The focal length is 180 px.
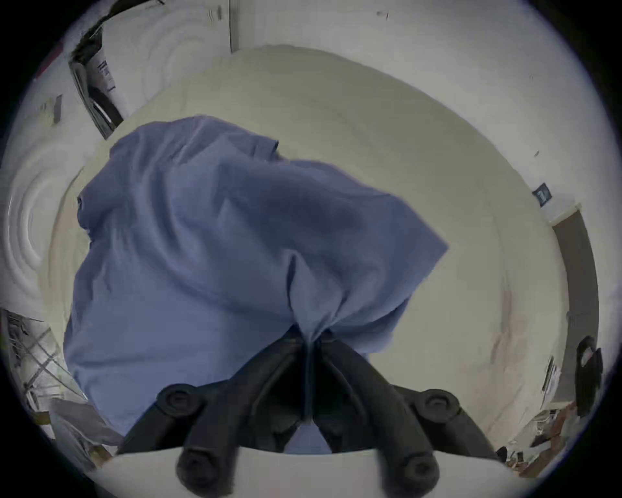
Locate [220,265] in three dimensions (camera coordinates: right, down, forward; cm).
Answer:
(-7.7, 1.3, 14.4)

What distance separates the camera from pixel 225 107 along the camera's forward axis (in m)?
0.226

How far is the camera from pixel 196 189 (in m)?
0.150

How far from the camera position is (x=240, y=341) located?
14.4 cm

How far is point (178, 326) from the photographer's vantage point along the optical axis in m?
0.141

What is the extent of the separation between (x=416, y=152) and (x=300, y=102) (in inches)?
8.48

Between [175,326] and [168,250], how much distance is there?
0.075m

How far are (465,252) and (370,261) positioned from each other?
0.172 meters

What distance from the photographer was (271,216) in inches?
6.19

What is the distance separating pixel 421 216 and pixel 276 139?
21.0 centimetres

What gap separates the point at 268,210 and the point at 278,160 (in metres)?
0.076

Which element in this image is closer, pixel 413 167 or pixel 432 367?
pixel 432 367

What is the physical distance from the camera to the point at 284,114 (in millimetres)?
230

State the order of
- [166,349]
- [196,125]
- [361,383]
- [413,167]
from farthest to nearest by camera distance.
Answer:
[413,167] → [196,125] → [166,349] → [361,383]

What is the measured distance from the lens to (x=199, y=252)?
0.470ft

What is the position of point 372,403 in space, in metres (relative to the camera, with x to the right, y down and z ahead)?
(0.020, 0.051, 0.045)

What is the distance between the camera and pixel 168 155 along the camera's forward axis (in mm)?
161

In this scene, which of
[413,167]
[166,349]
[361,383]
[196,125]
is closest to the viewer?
[361,383]

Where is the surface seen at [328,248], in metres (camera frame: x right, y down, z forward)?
(0.015, -0.001, 0.154)

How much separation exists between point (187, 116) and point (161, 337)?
0.333 meters

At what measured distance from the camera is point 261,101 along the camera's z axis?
239 mm

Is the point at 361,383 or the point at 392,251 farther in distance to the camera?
the point at 392,251
